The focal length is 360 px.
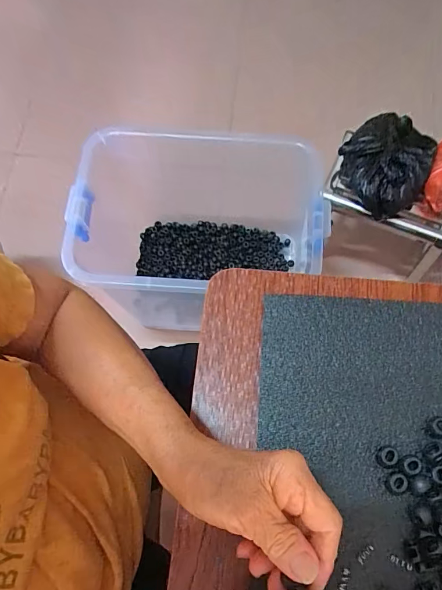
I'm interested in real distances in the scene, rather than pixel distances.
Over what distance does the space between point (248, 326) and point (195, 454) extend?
0.16 m

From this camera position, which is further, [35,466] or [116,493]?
[116,493]

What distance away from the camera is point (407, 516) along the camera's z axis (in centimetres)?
22.8

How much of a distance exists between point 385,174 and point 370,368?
57.0 centimetres

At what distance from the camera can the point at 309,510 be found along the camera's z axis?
18.0cm

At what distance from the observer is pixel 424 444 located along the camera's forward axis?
255mm

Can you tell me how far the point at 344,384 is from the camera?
0.29m

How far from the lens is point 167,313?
3.068ft

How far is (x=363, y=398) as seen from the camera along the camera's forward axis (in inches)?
11.21

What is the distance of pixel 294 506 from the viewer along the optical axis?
18.3 centimetres

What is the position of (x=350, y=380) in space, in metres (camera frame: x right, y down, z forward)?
(0.115, 0.077, 0.293)

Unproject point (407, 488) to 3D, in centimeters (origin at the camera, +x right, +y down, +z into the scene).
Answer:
(14.7, 15.1, 23.5)

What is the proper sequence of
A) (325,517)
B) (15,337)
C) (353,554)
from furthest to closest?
(15,337)
(353,554)
(325,517)

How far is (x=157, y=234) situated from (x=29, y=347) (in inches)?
29.22

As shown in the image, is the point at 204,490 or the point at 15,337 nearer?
the point at 204,490

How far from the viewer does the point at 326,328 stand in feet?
1.04

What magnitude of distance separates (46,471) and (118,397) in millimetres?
82

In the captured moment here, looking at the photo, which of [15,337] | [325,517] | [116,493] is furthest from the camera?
[116,493]

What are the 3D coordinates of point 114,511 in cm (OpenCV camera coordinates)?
(-9.8, 20.4, 31.4)

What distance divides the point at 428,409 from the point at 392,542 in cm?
11.4

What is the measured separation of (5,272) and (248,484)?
0.21 meters

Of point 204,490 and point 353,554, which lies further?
point 353,554

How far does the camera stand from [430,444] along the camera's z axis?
0.25 metres
